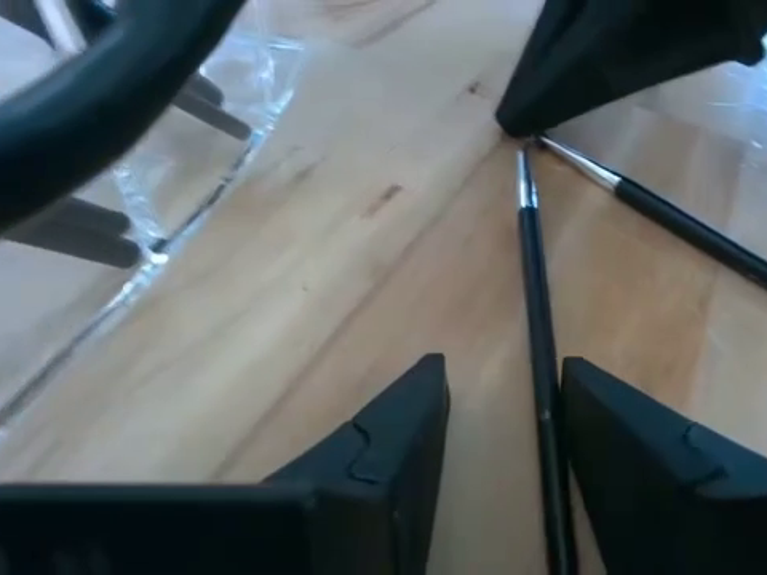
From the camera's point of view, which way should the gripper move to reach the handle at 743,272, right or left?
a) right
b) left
a
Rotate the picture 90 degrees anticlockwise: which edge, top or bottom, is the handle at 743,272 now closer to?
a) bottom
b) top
b
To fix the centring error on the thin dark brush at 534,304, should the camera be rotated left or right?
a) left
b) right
b
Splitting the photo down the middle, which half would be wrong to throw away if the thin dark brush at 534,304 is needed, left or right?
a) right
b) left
a
